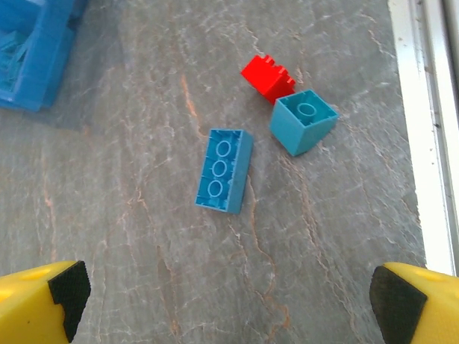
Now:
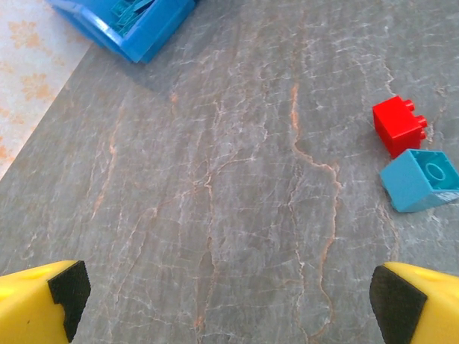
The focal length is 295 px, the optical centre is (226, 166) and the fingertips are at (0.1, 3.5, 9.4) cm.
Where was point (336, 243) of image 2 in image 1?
[259, 204]
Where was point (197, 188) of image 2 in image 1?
[132, 206]
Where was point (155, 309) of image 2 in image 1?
[135, 332]
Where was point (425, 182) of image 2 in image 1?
[298, 123]
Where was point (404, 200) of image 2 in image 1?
[292, 144]
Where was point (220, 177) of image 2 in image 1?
[148, 188]
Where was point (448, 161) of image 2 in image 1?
[316, 96]
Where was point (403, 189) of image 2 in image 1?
[288, 136]
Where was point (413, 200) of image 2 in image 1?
[297, 142]
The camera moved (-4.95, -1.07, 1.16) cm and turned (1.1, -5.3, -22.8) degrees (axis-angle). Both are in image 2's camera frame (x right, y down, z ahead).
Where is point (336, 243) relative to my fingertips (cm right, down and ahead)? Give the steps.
In image 1: (259, 204)
Lens distortion: small
Without the rotation = (259, 204) rotated by (-1.1, 5.3, 22.8) degrees = (268, 226)
Shift in x = 268 - 336 = -68 px
Pixels from centre = 268 - 226 = 42 px
Depth = (focal length × move right - pixels from centre × move ahead) / shift = (295 × (-4.95) - 42 × 1.16) / (-68) = (-1460.25 - 48.72) / (-68) = -1508.97 / (-68) = 22.2 cm
Right of the camera ≈ 8.4 cm
Down from the camera ≈ 5.9 cm
From the fingertips = (right, down, depth) - fingertips = (8.4, 5.9, 22.2) - (0.1, 3.5, 9.4) = (8.3, 2.4, 12.8) cm
Between the fingers? no
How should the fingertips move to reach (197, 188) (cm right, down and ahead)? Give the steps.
In image 1: (132, 206)
Lens distortion: small
Without the rotation = (132, 206) rotated by (-1.1, 5.3, 22.8) degrees = (152, 177)
Shift in x = 152 - 197 = -45 px
Pixels from centre = 152 - 226 = -74 px
Depth = (focal length × move right - pixels from centre × move ahead) / shift = (295 × (-4.95) - (-74) × 1.16) / (-45) = (-1460.25 - (-85.84)) / (-45) = -1374.41 / (-45) = 30.5 cm
Right of the camera = (x - centre x) × depth / focal length = (197 - 226) × 30.5 / 295 = -3.0 cm
Down from the camera = (y - centre y) × depth / focal length = (188 - 166) × 30.5 / 295 = 2.3 cm
From the fingertips = (right, down, depth) - fingertips = (-3.0, 2.3, 30.5) - (0.1, 3.5, 9.4) = (-3.1, -1.2, 21.1) cm
Between the fingers? no
